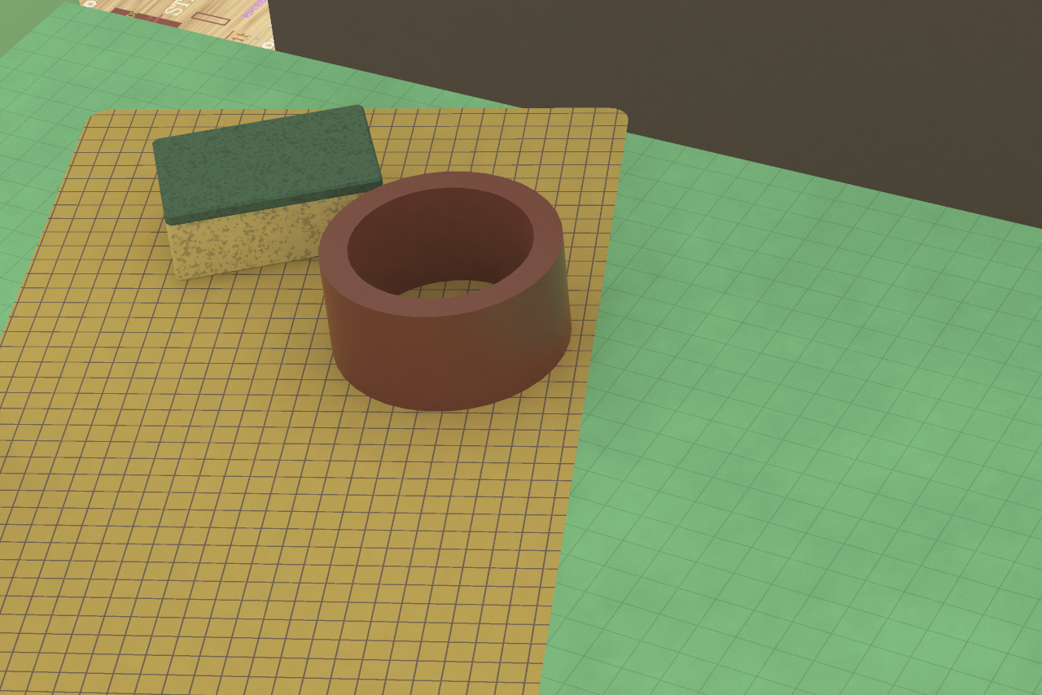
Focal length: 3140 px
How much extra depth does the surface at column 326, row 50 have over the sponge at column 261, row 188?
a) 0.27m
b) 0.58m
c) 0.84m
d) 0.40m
d
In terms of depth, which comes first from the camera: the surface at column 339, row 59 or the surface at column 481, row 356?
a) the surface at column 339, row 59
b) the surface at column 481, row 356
b
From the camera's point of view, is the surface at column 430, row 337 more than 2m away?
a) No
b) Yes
a
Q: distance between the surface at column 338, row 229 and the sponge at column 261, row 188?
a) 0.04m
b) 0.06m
b
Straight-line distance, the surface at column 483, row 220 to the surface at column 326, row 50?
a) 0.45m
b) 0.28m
a
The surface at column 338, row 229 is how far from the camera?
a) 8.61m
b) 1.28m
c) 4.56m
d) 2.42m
b
